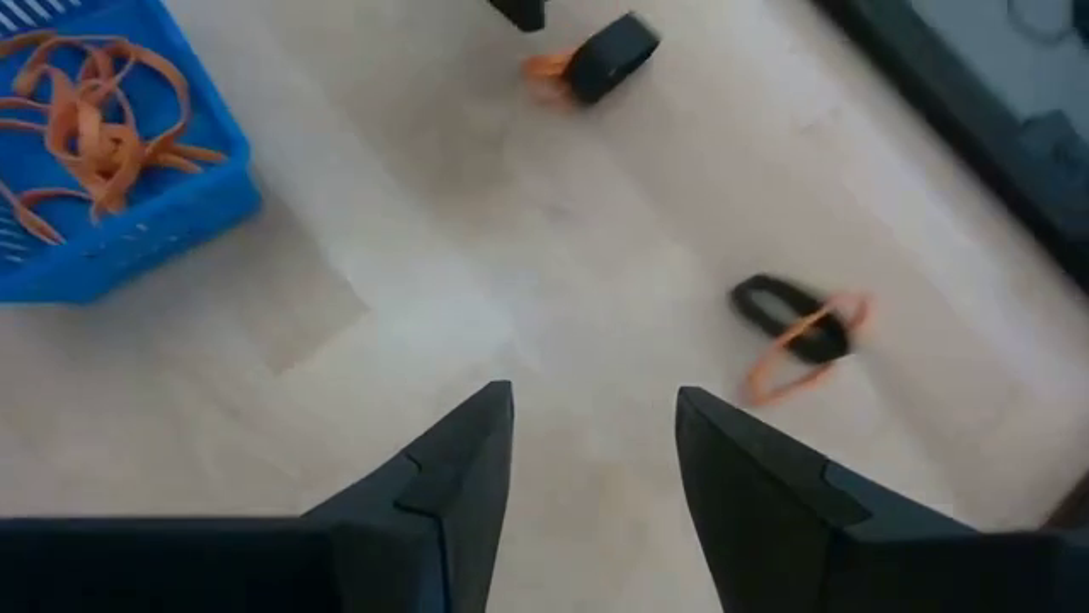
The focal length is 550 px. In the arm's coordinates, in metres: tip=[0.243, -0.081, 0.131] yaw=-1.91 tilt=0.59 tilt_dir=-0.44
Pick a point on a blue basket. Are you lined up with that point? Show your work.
Blue basket: at (188, 206)
Going straight down, the gripper lands at: (547, 424)
Gap right in the picture ≈ -0.139 m
Gap up in the picture ≈ 0.078 m
Picture right, in the arm's axes = (cos(yaw), sin(yaw)) = (cos(-1.91), sin(-1.91)) = (-0.333, -0.943)
Picture up, in the arm's axes = (-sin(yaw), cos(yaw)) = (0.943, -0.333)
Move = gap right × picture right + gap up × picture up = -0.139 × (-0.333, -0.943) + 0.078 × (0.943, -0.333) = (0.120, 0.105) m
New position = tip + move = (0.243, -0.081) + (0.120, 0.105) = (0.363, 0.024) m
Length of the move = √(0.120² + 0.105²) = 0.159 m
Lined up (within 0.02 m)? 0.159 ≥ 0.02, so no
